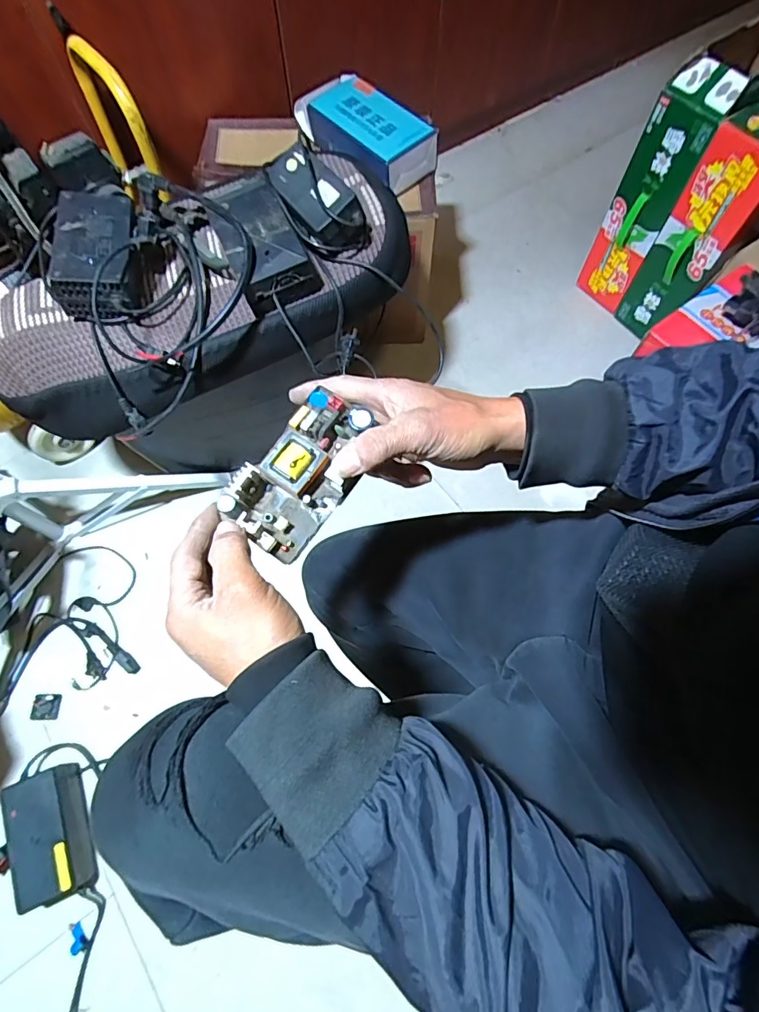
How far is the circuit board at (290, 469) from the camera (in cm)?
35.5
